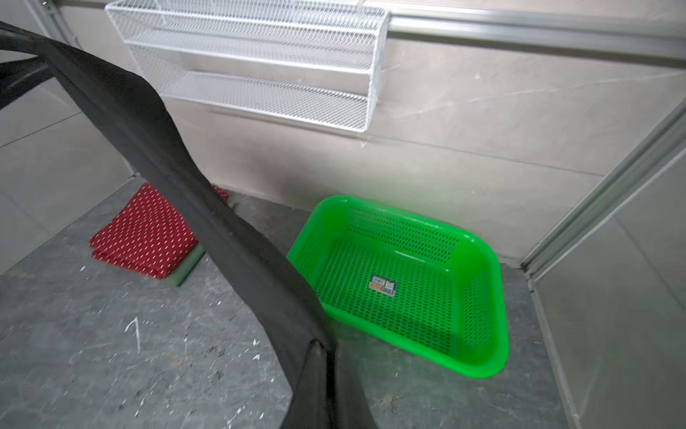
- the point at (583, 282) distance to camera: 17.4 inches.
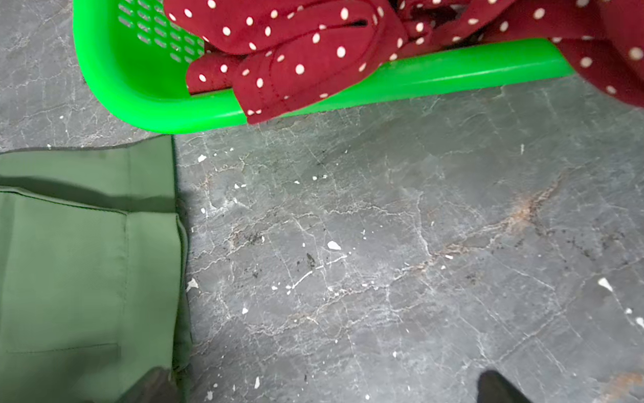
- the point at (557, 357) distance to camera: 7.9 inches.
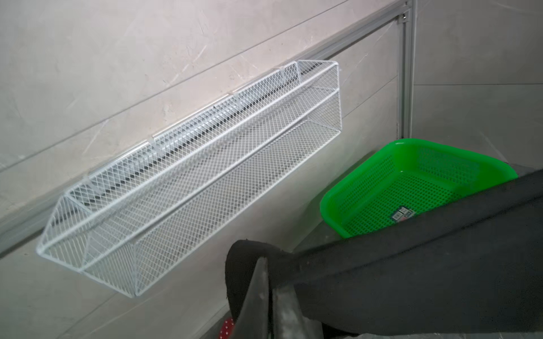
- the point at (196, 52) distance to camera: 12.2 inches.
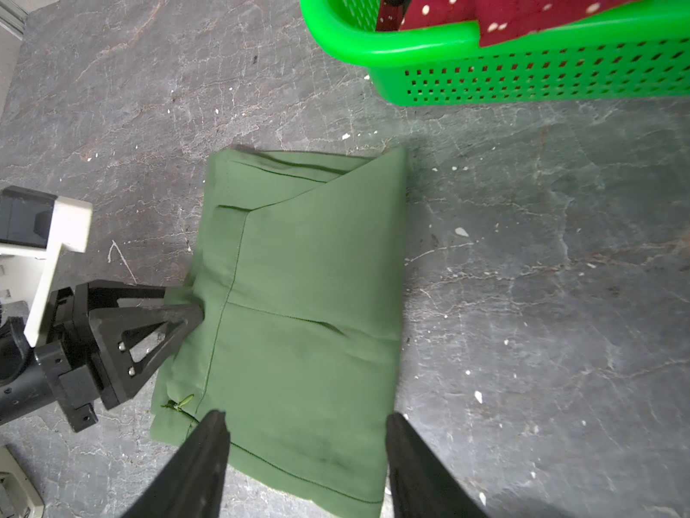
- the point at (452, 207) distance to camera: 9.0 inches.
